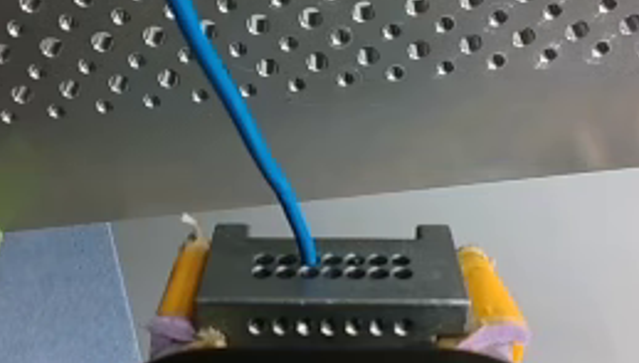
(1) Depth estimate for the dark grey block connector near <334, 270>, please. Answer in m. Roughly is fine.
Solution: 0.12 metres
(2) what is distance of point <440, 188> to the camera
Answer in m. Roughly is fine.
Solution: 0.34 metres
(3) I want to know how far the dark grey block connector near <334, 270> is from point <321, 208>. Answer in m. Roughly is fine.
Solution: 0.25 metres
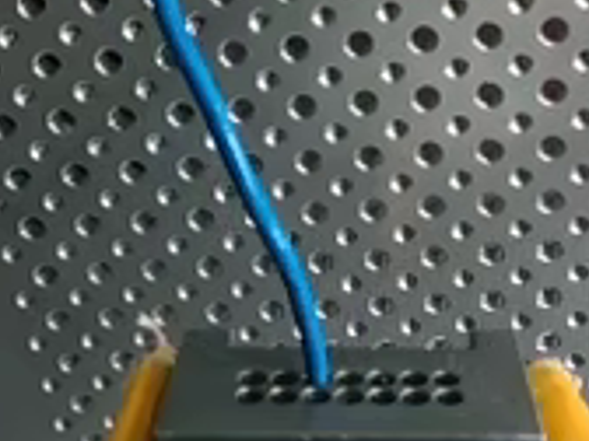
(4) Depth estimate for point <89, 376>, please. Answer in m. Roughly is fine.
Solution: 0.41 metres
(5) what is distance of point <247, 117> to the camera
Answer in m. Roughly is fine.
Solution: 0.35 metres
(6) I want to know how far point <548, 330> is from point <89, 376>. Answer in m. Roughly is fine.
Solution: 0.17 metres
